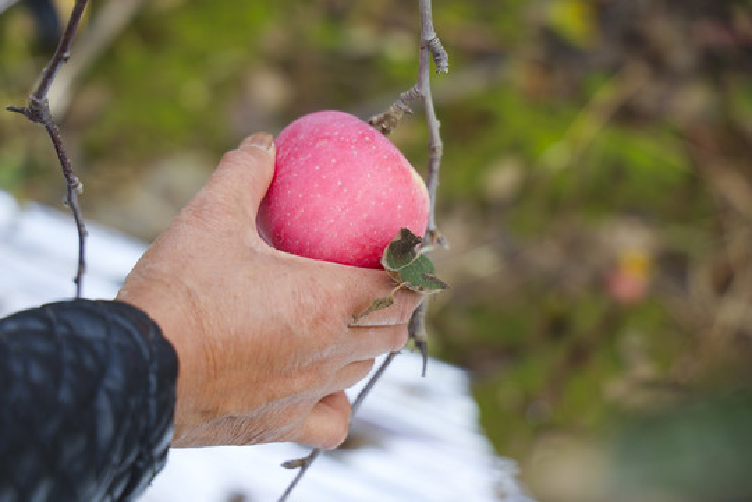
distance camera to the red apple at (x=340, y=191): 19.8 inches
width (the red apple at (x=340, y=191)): 3.0 inches
